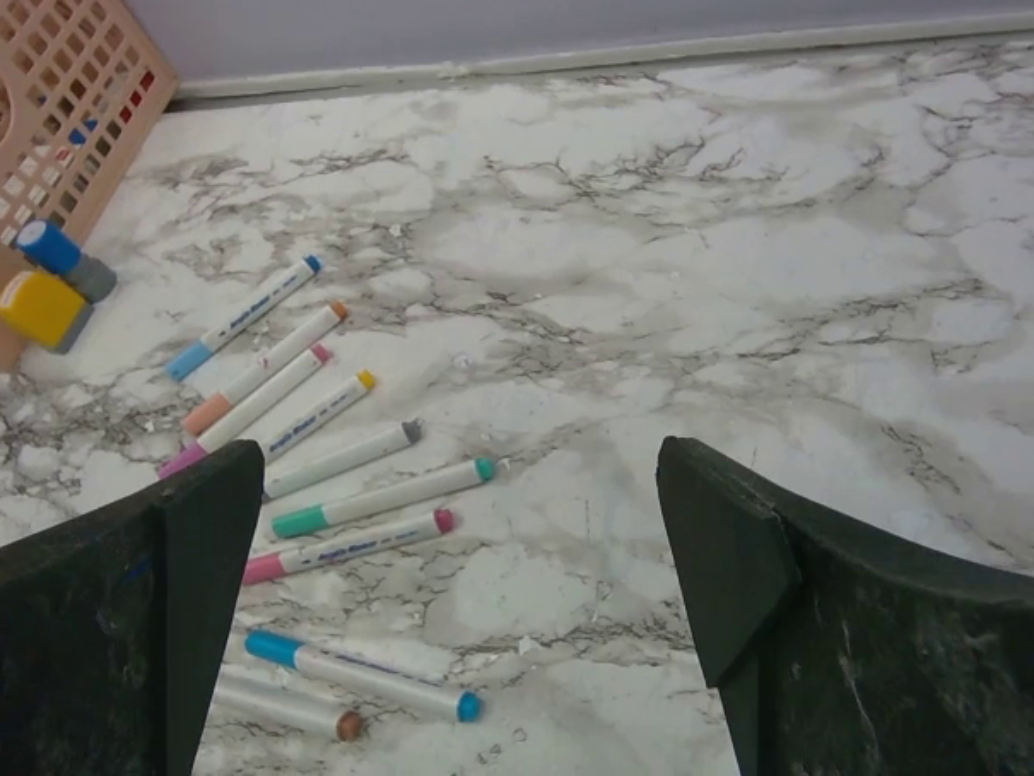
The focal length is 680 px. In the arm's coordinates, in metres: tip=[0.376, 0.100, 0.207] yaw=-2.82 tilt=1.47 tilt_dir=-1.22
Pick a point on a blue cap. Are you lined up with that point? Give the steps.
Blue cap: at (192, 359)
Spot straight below the gripper: (579, 633)
Offset right in the image: about -0.238 m
Offset up in the image: about 0.181 m
Image right, in the arm's axes = (cos(yaw), sin(yaw)) = (cos(-2.82), sin(-2.82)) = (-0.949, -0.316)
Image up, in the arm's axes = (-sin(yaw), cos(yaw)) = (0.316, -0.949)
Move = offset right * image right + offset up * image up = -0.238 * (-0.949, -0.316) + 0.181 * (0.316, -0.949) = (0.283, -0.097) m
New position = tip + move = (0.376, 0.100) + (0.283, -0.097) = (0.659, 0.003) m
Distance to move = sqrt(0.283^2 + (-0.097)^2) = 0.299 m
Lined up (within 0.02 m)? 0.299 >= 0.02, so no
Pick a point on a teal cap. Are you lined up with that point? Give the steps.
Teal cap: at (303, 520)
Spot straight below the gripper: (579, 633)
Offset right in the image: about -0.140 m
Offset up in the image: about 0.064 m
Image right, in the arm's axes = (cos(yaw), sin(yaw)) = (cos(-2.82), sin(-2.82)) = (-0.949, -0.316)
Image up, in the arm's axes = (-sin(yaw), cos(yaw)) = (0.316, -0.949)
Move = offset right * image right + offset up * image up = -0.140 * (-0.949, -0.316) + 0.064 * (0.316, -0.949) = (0.153, -0.016) m
New position = tip + move = (0.376, 0.100) + (0.153, -0.016) = (0.529, 0.084) m
Distance to move = sqrt(0.153^2 + (-0.016)^2) = 0.154 m
Lined up (within 0.02 m)? 0.154 >= 0.02, so no
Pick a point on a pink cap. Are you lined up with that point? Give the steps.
Pink cap: at (265, 568)
Spot straight below the gripper: (579, 633)
Offset right in the image: about -0.160 m
Offset up in the image: about 0.040 m
Image right, in the arm's axes = (cos(yaw), sin(yaw)) = (cos(-2.82), sin(-2.82)) = (-0.949, -0.316)
Image up, in the arm's axes = (-sin(yaw), cos(yaw)) = (0.316, -0.949)
Move = offset right * image right + offset up * image up = -0.160 * (-0.949, -0.316) + 0.040 * (0.316, -0.949) = (0.164, 0.013) m
New position = tip + move = (0.376, 0.100) + (0.164, 0.013) = (0.540, 0.113) m
Distance to move = sqrt(0.164^2 + 0.013^2) = 0.165 m
Lined up (within 0.02 m)? 0.165 >= 0.02, so no
